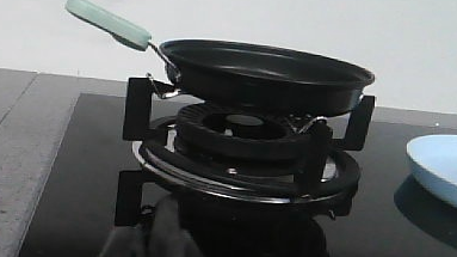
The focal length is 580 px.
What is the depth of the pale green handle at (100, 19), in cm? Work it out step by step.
True span ≈ 6.0 cm
Opposite edges: (67, 2), (149, 44)
Span in pixels = √((149 - 67)² + (44 - 2)²) = 92 px
Distance = focal length × true span / span in pixels = 580 × 6.0 / 92 = 37.8 cm
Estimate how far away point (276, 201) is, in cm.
40.0
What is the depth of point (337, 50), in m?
0.734
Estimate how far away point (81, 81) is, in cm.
70.8
